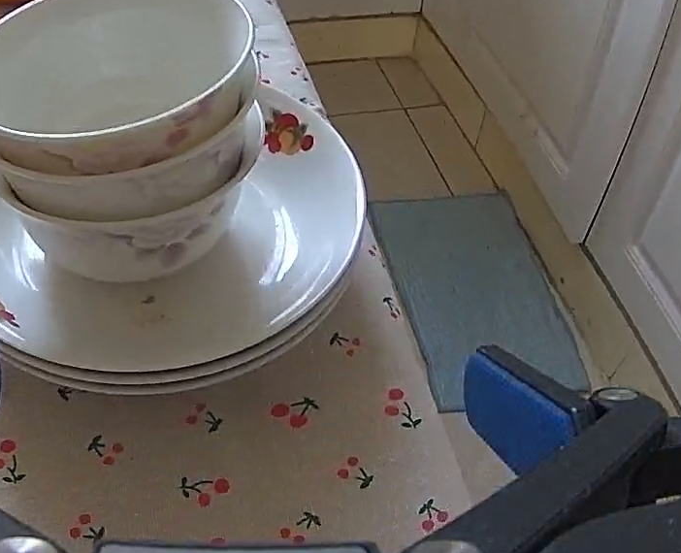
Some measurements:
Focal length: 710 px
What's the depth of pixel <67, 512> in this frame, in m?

The depth is 0.236 m.

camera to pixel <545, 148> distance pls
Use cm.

Around 102.2 cm.

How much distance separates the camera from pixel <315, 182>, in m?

It's roughly 0.312 m from the lens.

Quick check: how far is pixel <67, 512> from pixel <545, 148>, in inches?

Approximately 36.2 in.

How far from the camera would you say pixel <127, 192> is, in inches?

I'd say 8.8 in.

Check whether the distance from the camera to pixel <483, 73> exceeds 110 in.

nope

